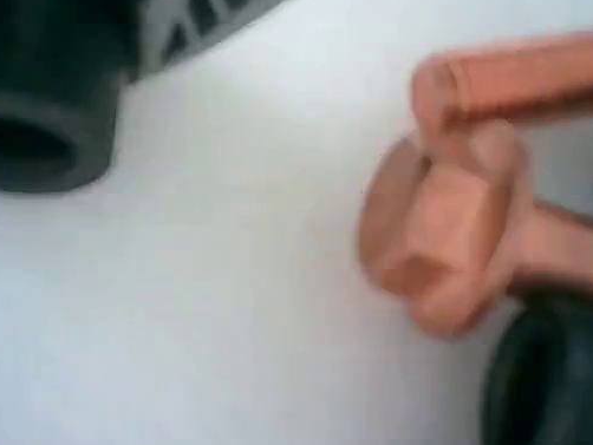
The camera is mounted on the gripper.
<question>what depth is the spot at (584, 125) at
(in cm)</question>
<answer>12.9cm.</answer>
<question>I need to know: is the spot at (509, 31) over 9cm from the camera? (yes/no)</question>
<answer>Yes.</answer>
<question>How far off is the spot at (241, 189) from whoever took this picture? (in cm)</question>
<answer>13.4cm.</answer>
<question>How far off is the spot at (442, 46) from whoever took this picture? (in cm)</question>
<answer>12.5cm.</answer>
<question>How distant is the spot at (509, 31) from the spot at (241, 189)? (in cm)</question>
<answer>7.2cm.</answer>
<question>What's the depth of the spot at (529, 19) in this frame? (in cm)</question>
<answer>12.4cm.</answer>
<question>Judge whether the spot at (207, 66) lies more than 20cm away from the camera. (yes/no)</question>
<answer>No.</answer>
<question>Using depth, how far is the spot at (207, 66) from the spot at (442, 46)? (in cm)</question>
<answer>5.5cm.</answer>
